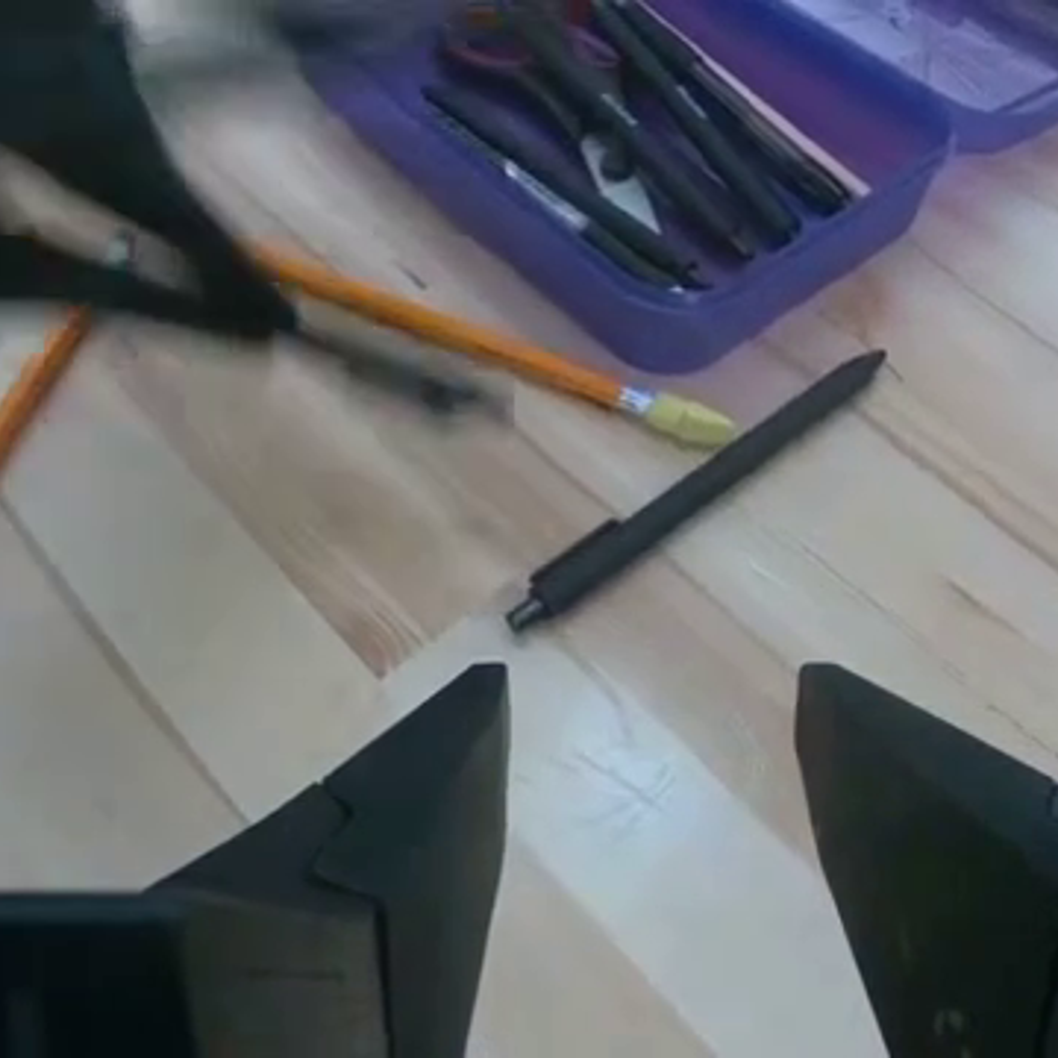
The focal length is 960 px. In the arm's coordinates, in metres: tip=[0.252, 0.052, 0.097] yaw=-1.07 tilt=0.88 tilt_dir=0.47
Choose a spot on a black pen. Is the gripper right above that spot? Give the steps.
Black pen: pixel (615, 545)
Where the gripper would land: (596, 885)
Gap right in the image ~ 0.005 m
Gap up in the image ~ 0.085 m
Image right, in the arm's axes = (cos(yaw), sin(yaw)) = (cos(-1.07), sin(-1.07)) = (0.480, -0.877)
Image up, in the arm's axes = (-sin(yaw), cos(yaw)) = (0.877, 0.480)
Move = gap right * image right + gap up * image up = 0.005 * (0.480, -0.877) + 0.085 * (0.877, 0.480) = (0.077, 0.036) m
Goal = tip + move = (0.252, 0.052) + (0.077, 0.036) = (0.329, 0.088) m
Distance to move = sqrt(0.077**2 + 0.036**2) = 0.085 m
Lined up (within 0.02 m)? 0.085 >= 0.02, so no
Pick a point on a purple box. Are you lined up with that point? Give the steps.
Purple box: pixel (871, 116)
Where the gripper would land: (596, 885)
Gap right in the image ~ 0.097 m
Gap up in the image ~ 0.250 m
Image right, in the arm's axes = (cos(yaw), sin(yaw)) = (cos(-1.07), sin(-1.07)) = (0.480, -0.877)
Image up, in the arm's axes = (-sin(yaw), cos(yaw)) = (0.877, 0.480)
Move = gap right * image right + gap up * image up = 0.097 * (0.480, -0.877) + 0.250 * (0.877, 0.480) = (0.266, 0.035) m
Goal = tip + move = (0.252, 0.052) + (0.266, 0.035) = (0.518, 0.087) m
Distance to move = sqrt(0.266**2 + 0.035**2) = 0.268 m
Lined up (within 0.02 m)? 0.268 >= 0.02, so no
